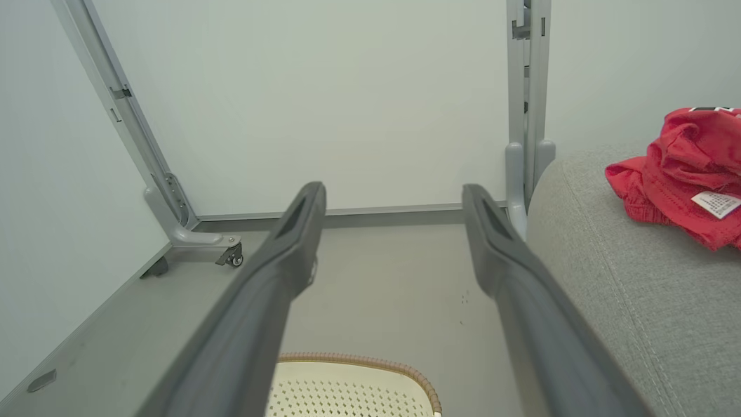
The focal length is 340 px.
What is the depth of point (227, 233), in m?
1.093
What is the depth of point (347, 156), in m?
0.885
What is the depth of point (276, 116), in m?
0.867
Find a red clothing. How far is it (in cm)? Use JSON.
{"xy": [713, 152], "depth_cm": 27.1}
